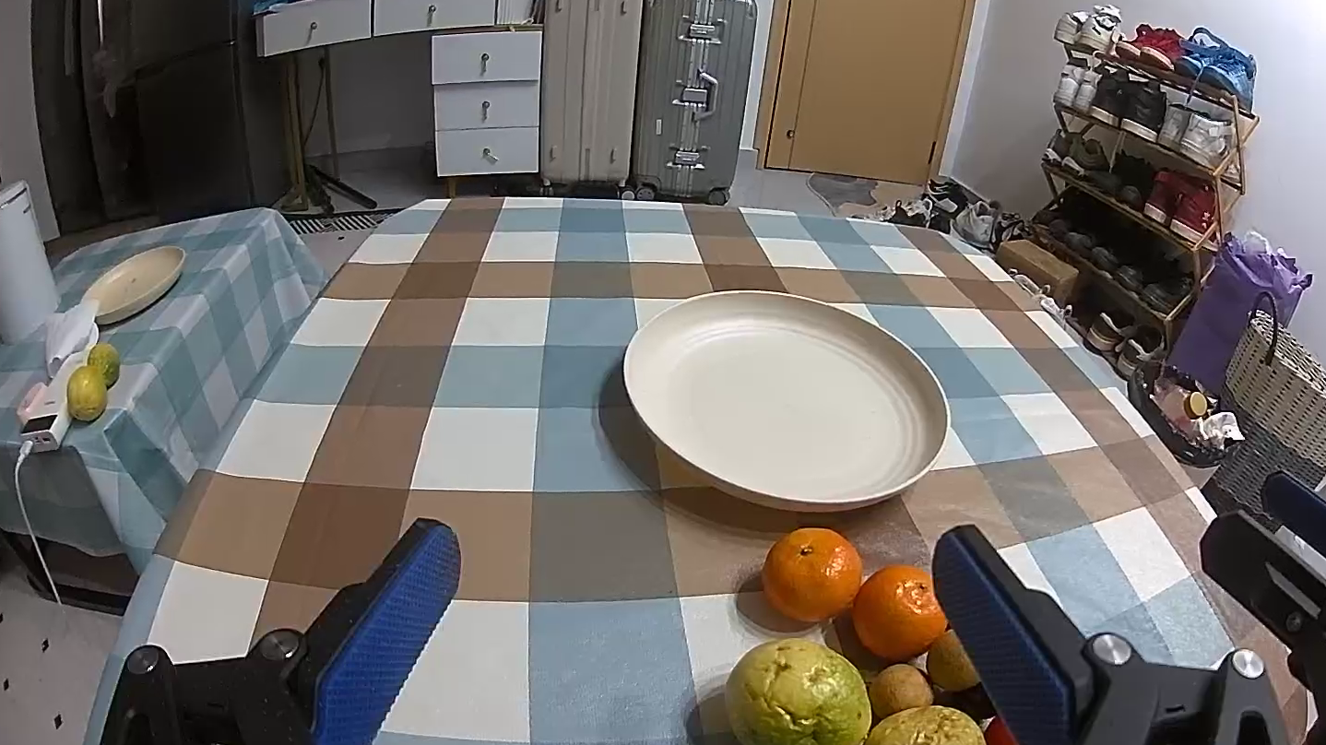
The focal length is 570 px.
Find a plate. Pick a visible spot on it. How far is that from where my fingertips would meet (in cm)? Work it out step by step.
Where the fingertips would meet: at (694, 510), depth ≈ 13.1 cm
Plate: at (788, 400), depth ≈ 39.8 cm
Forward = object depth - fingertip depth = 39.8 - 13.1 = 26.7 cm
Right of the fingertips ≈ 6.6 cm
Down from the fingertips ≈ -0.8 cm
Total distance = √(forward² + right² + down²) = √(26.7² + 6.6² + (-0.8)²) = 27.5 cm
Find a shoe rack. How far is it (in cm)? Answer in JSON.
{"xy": [1121, 142], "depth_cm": 137.6}
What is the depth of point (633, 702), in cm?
21.6
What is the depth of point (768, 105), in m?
2.542
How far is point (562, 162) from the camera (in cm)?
185.1
